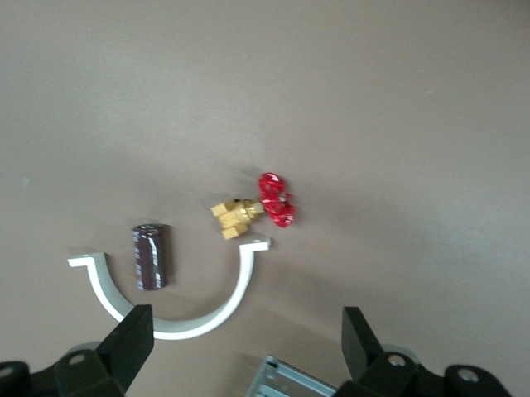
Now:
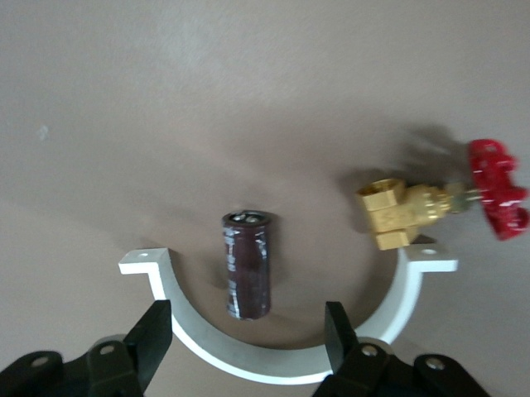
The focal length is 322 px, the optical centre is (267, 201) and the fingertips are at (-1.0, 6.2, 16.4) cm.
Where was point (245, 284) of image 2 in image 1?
[146, 266]
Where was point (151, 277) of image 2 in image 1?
[89, 268]
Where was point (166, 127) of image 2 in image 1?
[100, 175]
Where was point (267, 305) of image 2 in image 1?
[163, 281]
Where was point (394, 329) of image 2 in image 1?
[239, 291]
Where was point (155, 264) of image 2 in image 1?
[92, 258]
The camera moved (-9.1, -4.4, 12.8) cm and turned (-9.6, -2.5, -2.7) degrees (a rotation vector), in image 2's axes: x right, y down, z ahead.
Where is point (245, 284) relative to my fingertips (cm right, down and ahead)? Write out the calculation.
Same point in image 1: (146, 266)
Lens distortion: small
Corrected for the turn = (146, 266) rotated by (9.6, 2.5, 2.7) degrees = (162, 205)
Shift in x = 162 − 245 = -83 px
Pixels from centre = 162 − 267 = -105 px
Depth = (focal length × move right − pixels from centre × move ahead) ÷ shift = (322 × (-9.1) − (-105) × 12.8) ÷ (-83) = (-2930.2 − (-1344)) ÷ (-83) = -1586.2 ÷ (-83) = 19.1 cm
Right of the camera = (x − centre x) × depth ÷ focal length = (245 − 267) × 19.1 ÷ 322 = -1.3 cm
Down from the camera = (y − centre y) × depth ÷ focal length = (284 − 201) × 19.1 ÷ 322 = 4.9 cm
Offset = (right, down, depth) − fingertips = (-1.3, 4.9, 19.1) − (-1.0, 6.2, 16.4) = (-0.3, -1.3, 2.7) cm
Would closing now pinch that exact spot? no
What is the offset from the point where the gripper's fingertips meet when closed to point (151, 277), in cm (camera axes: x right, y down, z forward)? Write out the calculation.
Same point in image 1: (89, 268)
Lens distortion: small
Corrected for the turn = (89, 268) rotated by (9.6, 2.5, 2.7) degrees = (108, 205)
Shift in y = 205 − 277 = -72 px
Pixels from centre = 205 − 201 = 4 px
Depth = (focal length × move down − pixels from centre × move ahead) ÷ shift = (322 × (-4.4) − 4 × 12.8) ÷ (-72) = (-1416.8 − 51.2) ÷ (-72) = -1468 ÷ (-72) = 20.4 cm
Right of the camera = (x − centre x) × depth ÷ focal length = (151 − 267) × 20.4 ÷ 322 = -7.3 cm
Down from the camera = (y − centre y) × depth ÷ focal length = (277 − 201) × 20.4 ÷ 322 = 4.8 cm
Offset = (right, down, depth) − fingertips = (-7.3, 4.8, 20.4) − (-1.0, 6.2, 16.4) = (-6.3, -1.4, 4.0) cm
Would closing now pinch that exact spot? no
